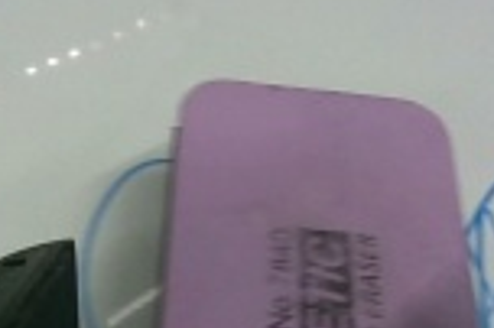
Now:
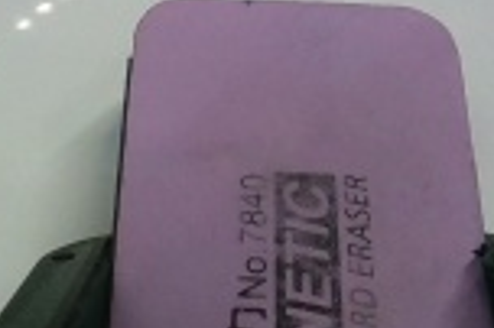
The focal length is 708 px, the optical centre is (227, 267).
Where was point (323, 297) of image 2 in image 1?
moved
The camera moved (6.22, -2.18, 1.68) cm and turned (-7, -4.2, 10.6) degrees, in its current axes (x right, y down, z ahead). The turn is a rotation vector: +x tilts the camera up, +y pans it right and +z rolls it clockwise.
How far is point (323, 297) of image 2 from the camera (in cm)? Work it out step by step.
Match in image 1: it moved, so can't triangulate
Estimated depth ≈ 8.4 cm
